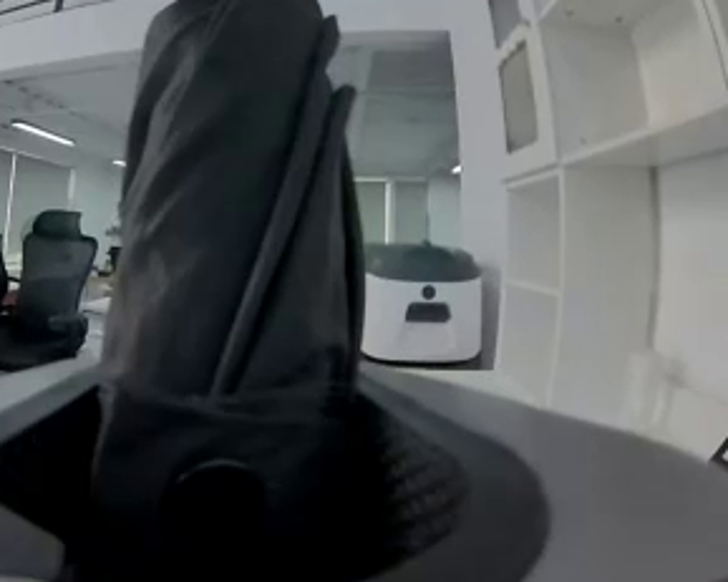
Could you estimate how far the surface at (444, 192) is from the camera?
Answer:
668.5 centimeters.
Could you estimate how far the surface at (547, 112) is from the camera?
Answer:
75.2 centimeters.
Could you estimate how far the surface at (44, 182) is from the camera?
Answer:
472.1 centimeters.
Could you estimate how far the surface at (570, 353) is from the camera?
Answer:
80.9 centimeters.
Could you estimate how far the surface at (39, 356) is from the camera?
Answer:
141.4 centimeters.
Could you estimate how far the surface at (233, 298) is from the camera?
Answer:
8.4 centimeters.
